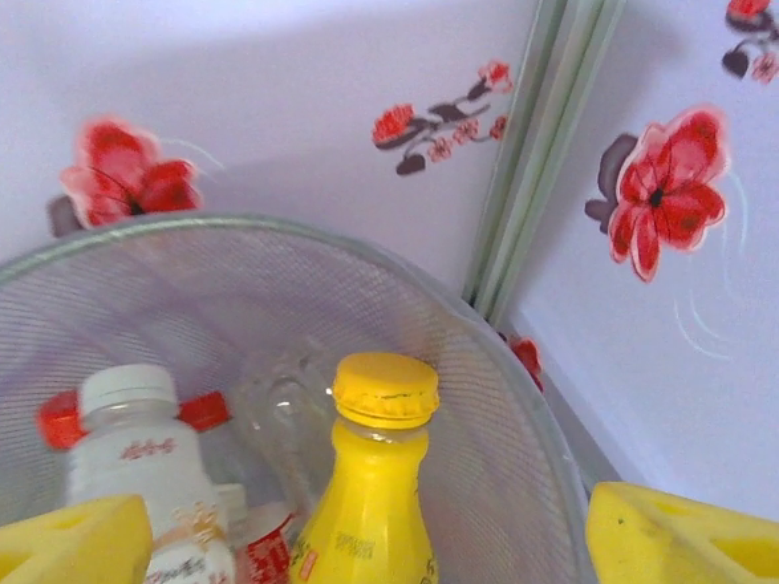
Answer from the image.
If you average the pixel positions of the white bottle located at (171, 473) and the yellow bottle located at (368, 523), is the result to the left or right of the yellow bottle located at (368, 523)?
left

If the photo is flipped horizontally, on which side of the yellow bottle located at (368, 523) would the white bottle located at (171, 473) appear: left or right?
right

